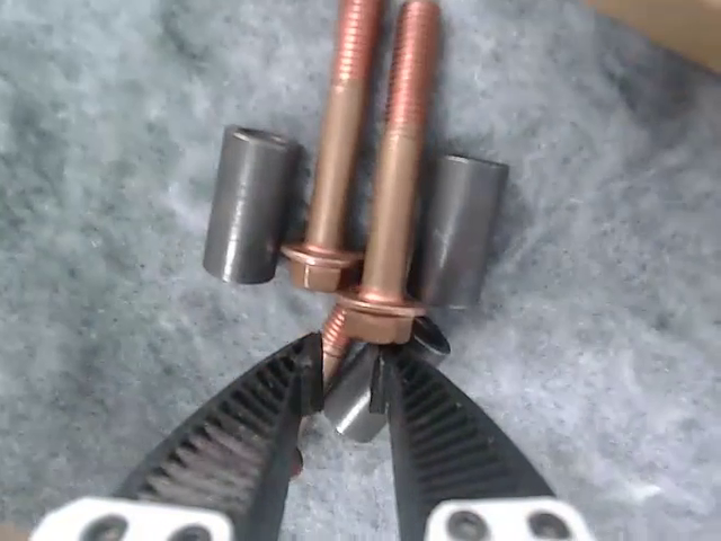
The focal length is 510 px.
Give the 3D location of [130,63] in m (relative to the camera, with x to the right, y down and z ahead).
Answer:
(-0.057, -0.049, 0.120)

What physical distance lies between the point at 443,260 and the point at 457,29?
0.052 metres

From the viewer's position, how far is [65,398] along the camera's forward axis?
147mm

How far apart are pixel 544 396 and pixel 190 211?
10.5 centimetres

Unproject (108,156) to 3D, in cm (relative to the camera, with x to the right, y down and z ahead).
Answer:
(-6.5, -2.9, 12.6)

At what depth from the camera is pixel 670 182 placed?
0.121 m

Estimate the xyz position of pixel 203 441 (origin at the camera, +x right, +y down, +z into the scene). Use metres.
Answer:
(-0.030, 0.031, 0.092)

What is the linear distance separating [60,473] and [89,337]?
0.048m

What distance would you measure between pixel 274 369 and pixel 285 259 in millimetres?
30

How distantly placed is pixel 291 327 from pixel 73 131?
2.85 inches

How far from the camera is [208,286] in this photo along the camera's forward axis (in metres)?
0.135

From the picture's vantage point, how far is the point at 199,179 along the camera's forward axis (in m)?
0.127

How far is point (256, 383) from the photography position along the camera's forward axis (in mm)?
108

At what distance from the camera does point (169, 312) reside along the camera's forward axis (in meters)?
0.137

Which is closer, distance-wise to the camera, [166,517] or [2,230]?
[166,517]

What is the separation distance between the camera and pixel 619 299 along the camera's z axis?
0.425 feet

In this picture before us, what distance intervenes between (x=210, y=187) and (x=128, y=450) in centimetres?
8.4

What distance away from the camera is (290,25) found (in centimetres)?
11.6

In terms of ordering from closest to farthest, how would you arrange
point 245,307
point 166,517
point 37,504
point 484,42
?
point 166,517 < point 484,42 < point 245,307 < point 37,504

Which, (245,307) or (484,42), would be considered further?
(245,307)

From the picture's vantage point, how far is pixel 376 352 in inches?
4.83

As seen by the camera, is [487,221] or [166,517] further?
[487,221]

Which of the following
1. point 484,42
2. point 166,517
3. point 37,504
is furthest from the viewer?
point 37,504
